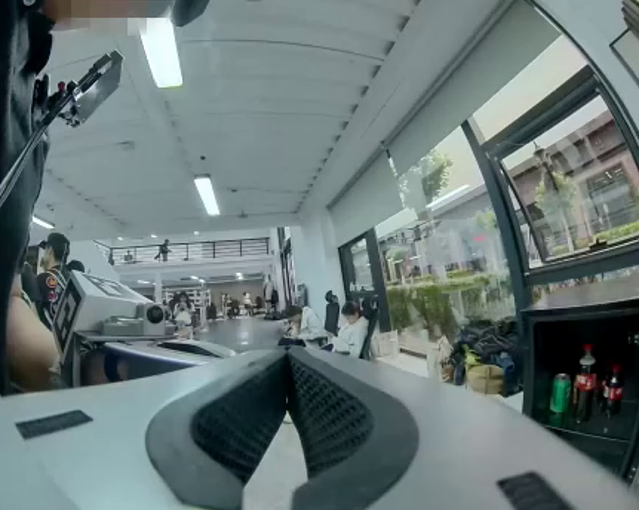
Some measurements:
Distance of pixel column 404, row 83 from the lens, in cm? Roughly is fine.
I'd estimate 140 centimetres.
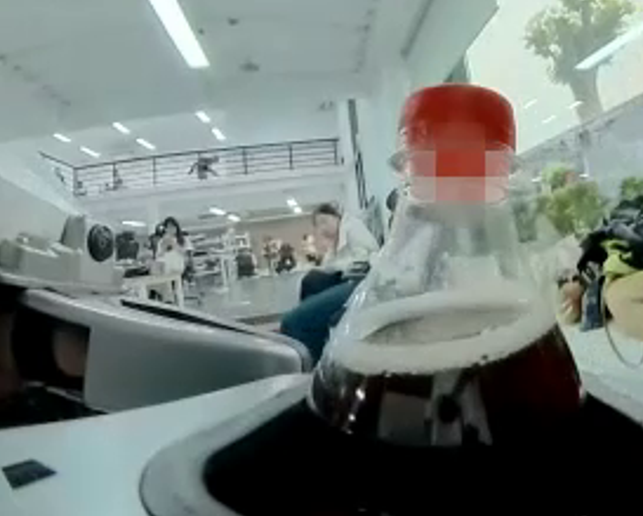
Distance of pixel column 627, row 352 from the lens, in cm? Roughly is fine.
I'd estimate 67 centimetres.
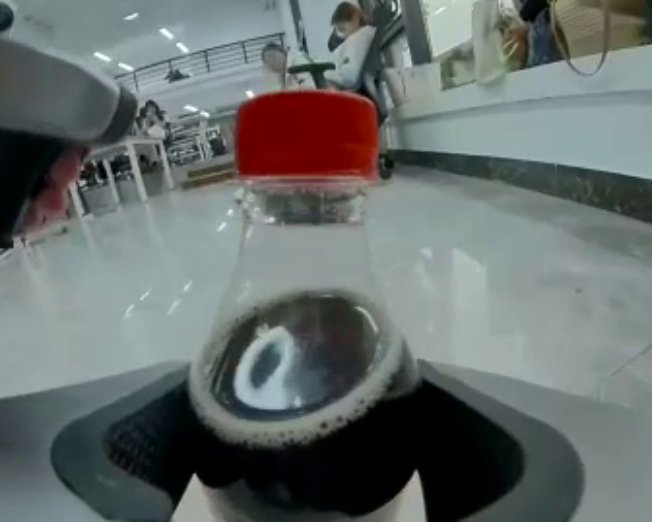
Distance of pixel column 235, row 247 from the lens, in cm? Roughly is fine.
I'd estimate 85 centimetres.
